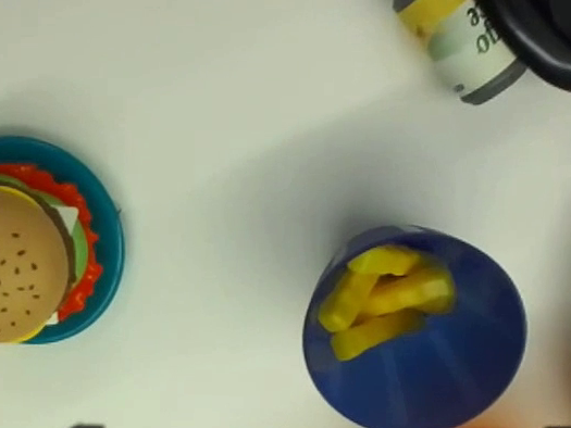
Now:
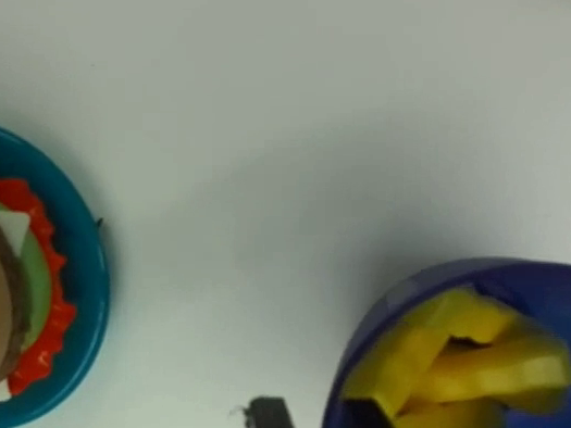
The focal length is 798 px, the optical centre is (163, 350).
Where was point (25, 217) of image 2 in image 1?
[75, 210]
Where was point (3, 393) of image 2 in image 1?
[54, 319]
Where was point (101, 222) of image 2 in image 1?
[121, 210]
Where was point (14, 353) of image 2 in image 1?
[65, 295]
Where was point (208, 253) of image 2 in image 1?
[188, 234]
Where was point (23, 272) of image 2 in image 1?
[73, 245]
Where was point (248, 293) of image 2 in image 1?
[213, 261]
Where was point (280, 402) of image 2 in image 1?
moved
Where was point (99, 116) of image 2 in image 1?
[122, 142]
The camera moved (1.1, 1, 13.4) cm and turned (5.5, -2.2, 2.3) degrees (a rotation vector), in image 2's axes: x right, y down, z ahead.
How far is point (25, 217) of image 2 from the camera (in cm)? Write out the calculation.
Same point in image 1: (75, 210)
Lens distortion: small
Without the rotation = (75, 210) rotated by (-5.5, 2.2, -2.3) degrees = (103, 291)
Shift in x = 103 − 25 = 78 px
Pixels from centre = 103 − 163 = -60 px
Depth = (focal length × move right − pixels from centre × move ahead) ÷ shift = (798 × 1.1 − (-60) × 13.4) ÷ 78 = (877.8 − (-804)) ÷ 78 = 1681.8 ÷ 78 = 21.6 cm
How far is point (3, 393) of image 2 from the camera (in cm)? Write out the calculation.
Same point in image 1: (54, 319)
Lens distortion: small
Without the rotation = (54, 319) rotated by (-5.5, 2.2, -2.3) degrees = (85, 399)
Shift in x = 85 − 3 = 82 px
Pixels from centre = 85 − 163 = -78 px
Depth = (focal length × move right − pixels from centre × move ahead) ÷ shift = (798 × 1.1 − (-78) × 13.4) ÷ 82 = (877.8 − (-1045.2)) ÷ 82 = 1923 ÷ 82 = 23.5 cm
